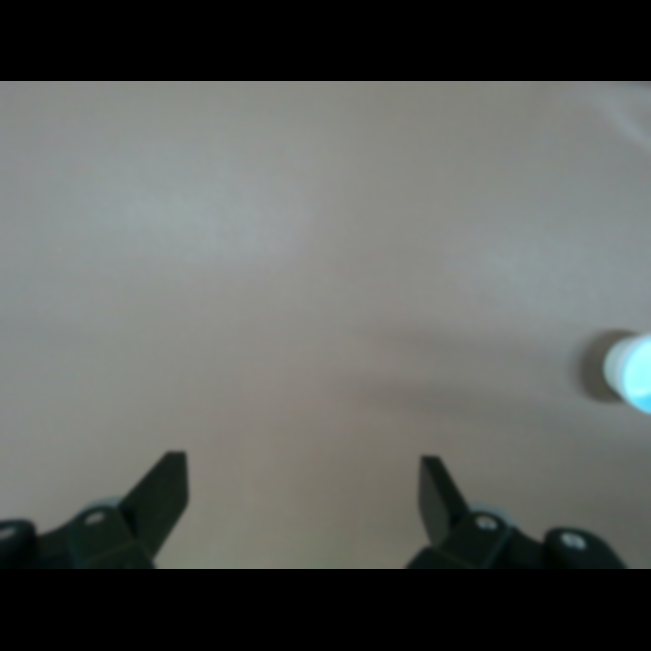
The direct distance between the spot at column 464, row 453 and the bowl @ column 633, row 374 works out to 0.27 meters.
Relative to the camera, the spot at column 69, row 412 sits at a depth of 0.62 meters.
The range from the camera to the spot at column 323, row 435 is 0.63 meters.
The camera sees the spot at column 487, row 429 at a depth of 0.63 meters.
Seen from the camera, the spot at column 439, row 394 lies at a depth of 0.62 meters.
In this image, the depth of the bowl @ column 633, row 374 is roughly 0.57 meters.
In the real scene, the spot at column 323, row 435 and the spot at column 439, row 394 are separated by 0.20 meters, point to point.
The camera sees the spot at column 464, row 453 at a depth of 0.64 meters.
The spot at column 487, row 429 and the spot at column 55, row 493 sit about 0.71 meters from each other.
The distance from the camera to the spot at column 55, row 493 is 0.64 meters.
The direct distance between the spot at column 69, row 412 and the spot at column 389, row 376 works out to 0.51 meters.
